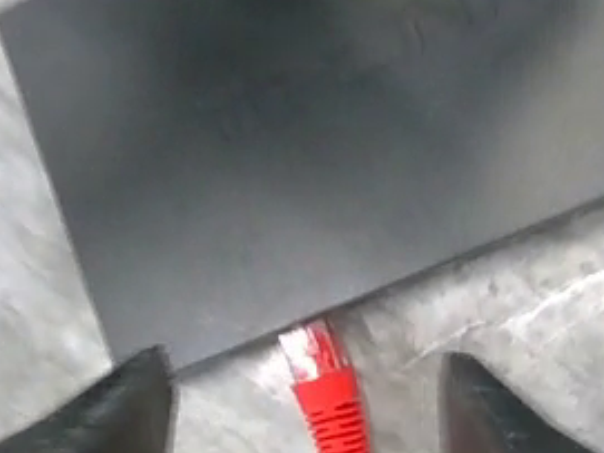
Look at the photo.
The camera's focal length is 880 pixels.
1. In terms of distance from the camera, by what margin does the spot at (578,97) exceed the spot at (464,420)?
Approx. 6.5 cm.
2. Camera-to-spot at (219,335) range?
Approx. 19.7 cm.
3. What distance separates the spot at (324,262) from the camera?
Approx. 19.0 cm.
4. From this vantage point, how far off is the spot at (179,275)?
Approx. 20.0 cm.
